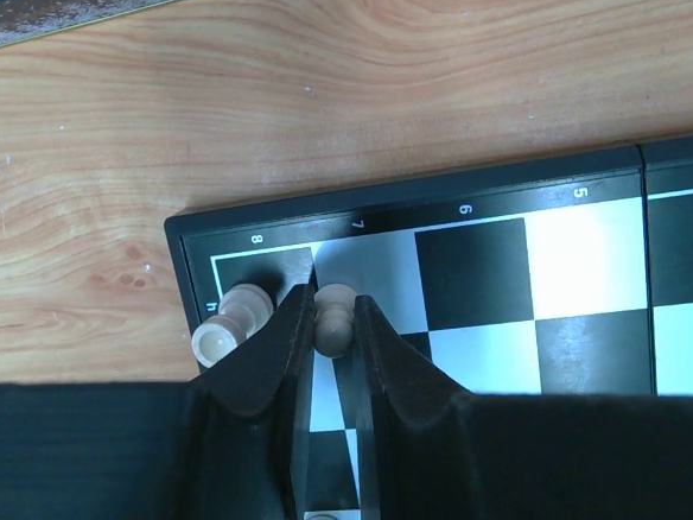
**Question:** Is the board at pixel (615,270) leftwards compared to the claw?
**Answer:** No

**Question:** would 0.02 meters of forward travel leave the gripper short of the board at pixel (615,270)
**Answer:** No

